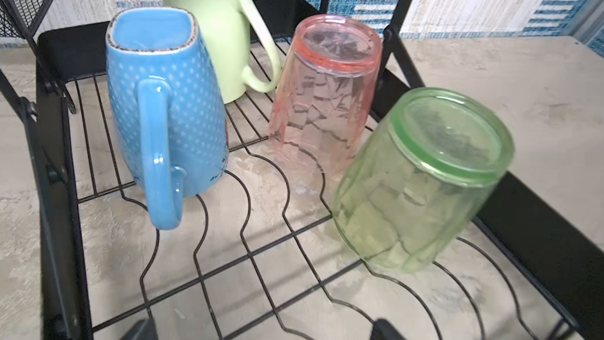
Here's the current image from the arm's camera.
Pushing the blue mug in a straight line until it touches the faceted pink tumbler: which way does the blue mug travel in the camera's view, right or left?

right

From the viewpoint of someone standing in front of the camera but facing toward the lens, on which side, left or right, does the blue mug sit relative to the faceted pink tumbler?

right

